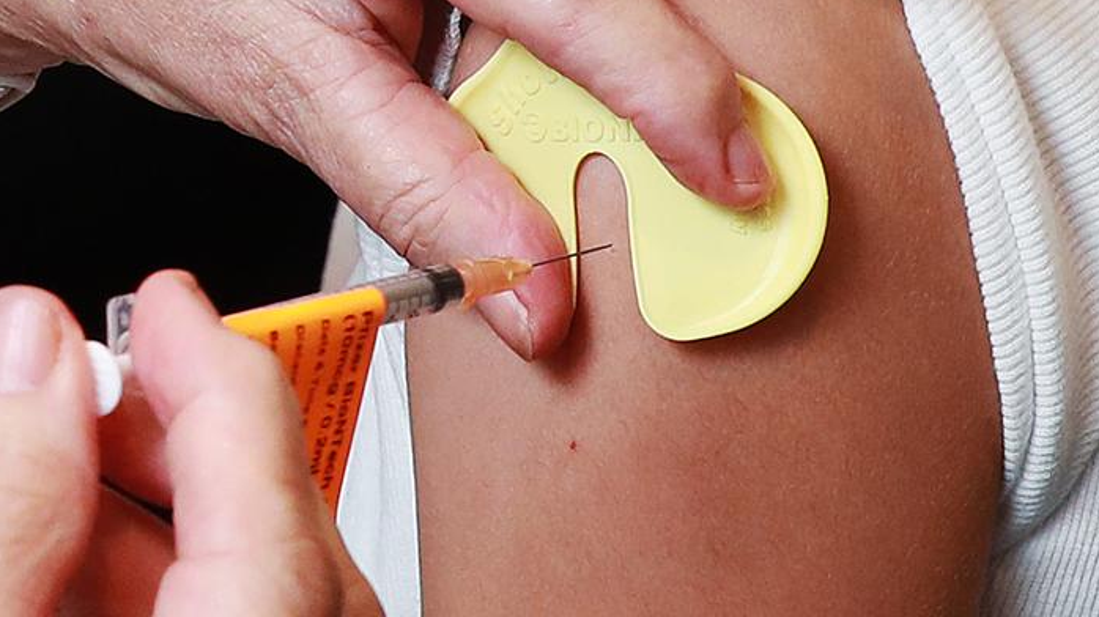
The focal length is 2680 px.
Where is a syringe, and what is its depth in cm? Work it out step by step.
Location: (333, 309)
Edge pixels: (95, 361), (606, 249)
Span in the image = √((606 - 95)² + (361 - 249)²) = 523 px
Real span ≈ 8.2 cm
Depth = focal length · real span / span in the image = 2680 · 8.2 / 523 = 42.0 cm
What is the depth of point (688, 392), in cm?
44.2
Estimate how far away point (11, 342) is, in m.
0.379
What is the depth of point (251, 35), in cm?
46.5
